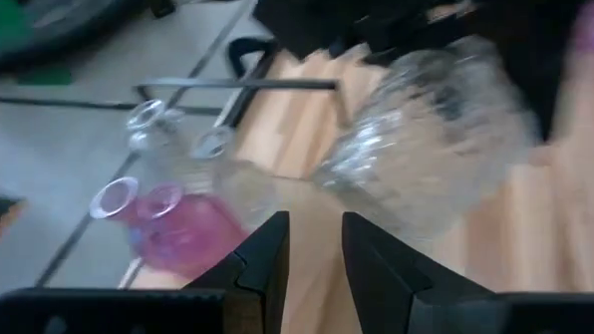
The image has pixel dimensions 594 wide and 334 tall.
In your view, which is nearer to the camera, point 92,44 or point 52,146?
point 52,146

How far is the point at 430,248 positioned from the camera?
1.054ft

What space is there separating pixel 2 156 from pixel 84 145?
0.736 metres

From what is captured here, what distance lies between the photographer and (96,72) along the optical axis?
2802 millimetres

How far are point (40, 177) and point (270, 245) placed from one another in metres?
2.548

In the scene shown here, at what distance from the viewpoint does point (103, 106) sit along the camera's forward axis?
2.401 metres

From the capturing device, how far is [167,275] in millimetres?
323

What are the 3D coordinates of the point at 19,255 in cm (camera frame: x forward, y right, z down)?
(163.7, -145.3, 46.4)

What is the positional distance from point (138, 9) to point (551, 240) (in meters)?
4.113

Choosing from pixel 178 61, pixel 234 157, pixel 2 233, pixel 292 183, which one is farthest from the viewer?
pixel 178 61

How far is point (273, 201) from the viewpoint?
1.023 ft

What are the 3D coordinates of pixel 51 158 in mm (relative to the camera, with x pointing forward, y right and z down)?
(2131, -1663, -61)

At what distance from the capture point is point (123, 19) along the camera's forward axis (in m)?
3.363

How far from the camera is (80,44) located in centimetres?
311.1

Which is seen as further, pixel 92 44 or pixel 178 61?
pixel 92 44

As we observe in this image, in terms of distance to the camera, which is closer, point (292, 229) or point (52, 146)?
point (292, 229)

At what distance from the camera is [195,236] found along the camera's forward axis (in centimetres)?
22.9

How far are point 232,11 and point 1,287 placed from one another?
2.563m

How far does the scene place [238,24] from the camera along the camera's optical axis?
8.894 ft

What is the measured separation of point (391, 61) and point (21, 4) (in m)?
3.399

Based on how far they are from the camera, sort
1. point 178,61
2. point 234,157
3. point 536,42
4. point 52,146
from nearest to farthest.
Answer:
point 536,42 → point 234,157 → point 52,146 → point 178,61

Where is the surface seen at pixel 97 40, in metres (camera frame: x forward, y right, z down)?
(3.261, -2.056, -1.301)

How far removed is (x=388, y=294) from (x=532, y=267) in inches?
11.65
